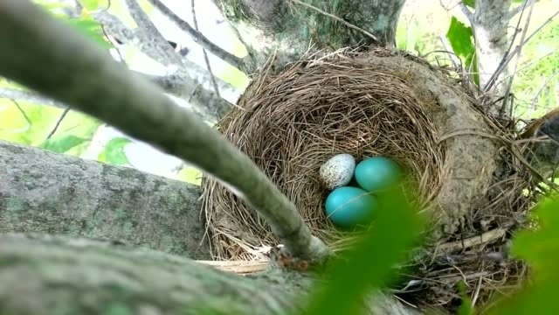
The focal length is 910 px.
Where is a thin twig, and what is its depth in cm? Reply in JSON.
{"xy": [472, 241], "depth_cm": 42.4}
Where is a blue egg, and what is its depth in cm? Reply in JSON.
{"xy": [349, 206], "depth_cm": 49.4}
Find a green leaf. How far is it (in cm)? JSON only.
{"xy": [464, 45], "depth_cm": 54.0}
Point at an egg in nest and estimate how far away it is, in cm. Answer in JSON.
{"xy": [337, 171], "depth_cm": 51.8}
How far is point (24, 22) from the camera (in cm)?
22.0
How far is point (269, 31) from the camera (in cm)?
47.5
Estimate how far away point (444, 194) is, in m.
0.440
